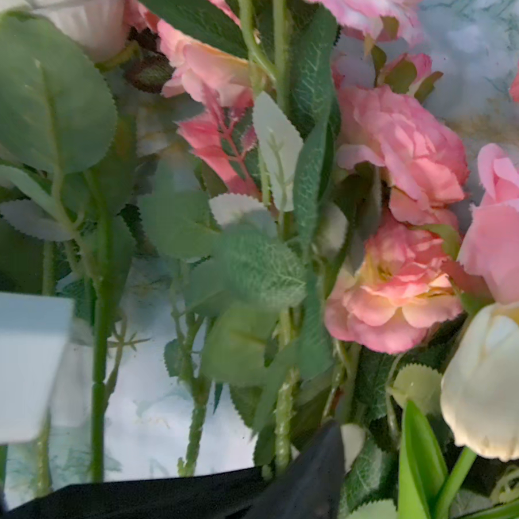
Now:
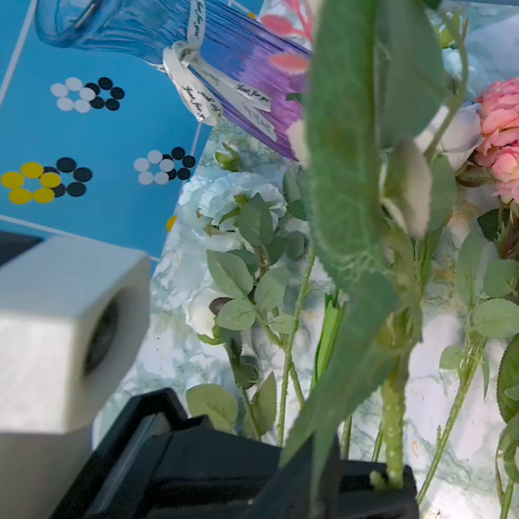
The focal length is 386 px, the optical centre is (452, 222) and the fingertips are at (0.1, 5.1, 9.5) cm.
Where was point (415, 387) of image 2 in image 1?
[154, 414]
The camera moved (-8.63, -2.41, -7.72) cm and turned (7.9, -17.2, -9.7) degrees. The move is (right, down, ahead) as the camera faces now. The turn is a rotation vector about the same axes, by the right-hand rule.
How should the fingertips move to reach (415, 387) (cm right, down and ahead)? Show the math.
In image 1: (154, 414)
Lens distortion: small
Without the rotation = (154, 414) rotated by (-7.9, 17.2, 9.7) degrees = (268, 405)
Disparity in x = 268 - 415 = -147 px
Pixels from centre = 268 - 452 = -184 px
Depth = (focal length * move right - pixels from centre * move ahead) / disparity = (386 * (-8.63) - (-184) * (-7.72)) / (-147) = (-3331.18 - 1420.48) / (-147) = -4751.66 / (-147) = 32.3 cm
Right of the camera ≈ -3.2 cm
Down from the camera ≈ 12.9 cm
Offset = (right, down, depth) - fingertips = (-3.2, 12.9, 32.3) - (0.1, 5.1, 9.5) = (-3.3, 7.8, 22.8) cm
Would closing now pinch that exact spot? no
